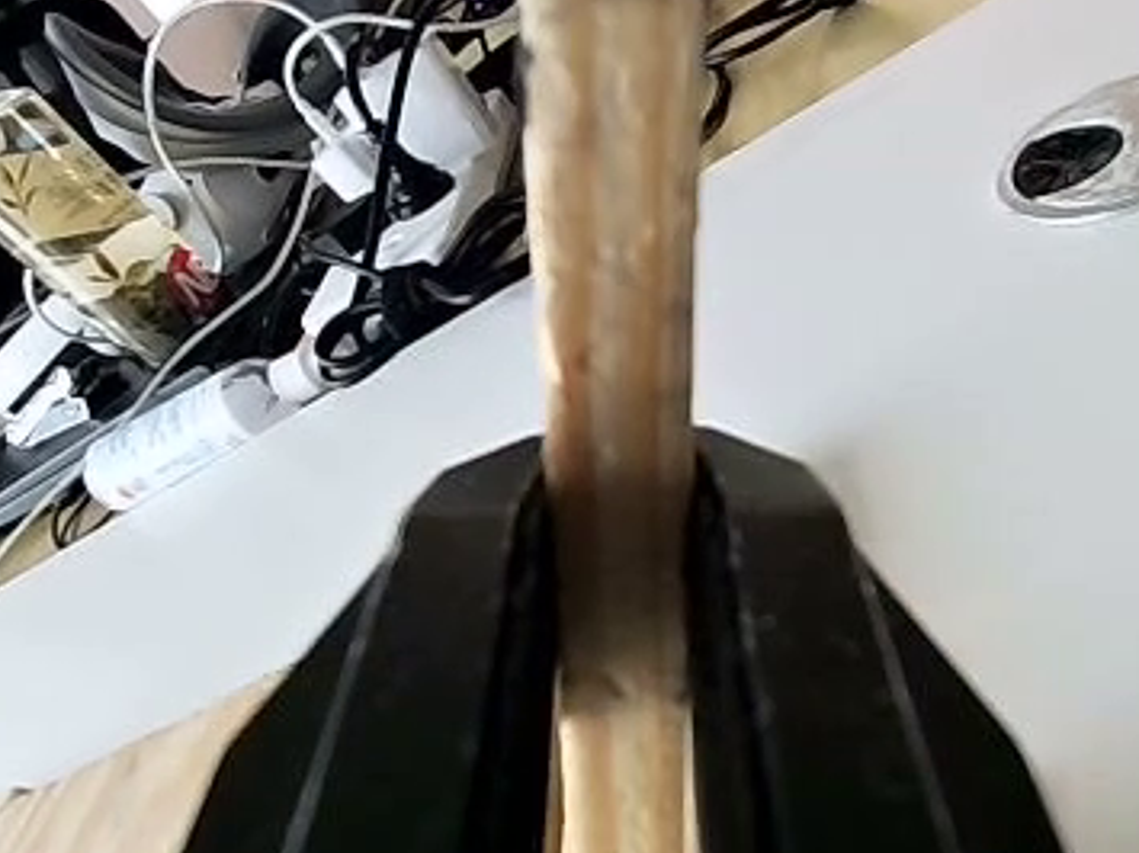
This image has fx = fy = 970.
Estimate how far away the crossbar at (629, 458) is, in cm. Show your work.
Real size ≈ 1.3 cm
Endpoints: (544, 461), (695, 457)
Size in pixels = √((695 - 544)² + (461 - 457)²) = 151 px
Depth = focal length × real size / size in pixels = 970 × 1.3 / 151 = 8.4 cm
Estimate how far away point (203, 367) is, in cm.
52.3
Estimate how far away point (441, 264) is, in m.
0.422
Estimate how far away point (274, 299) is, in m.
0.534
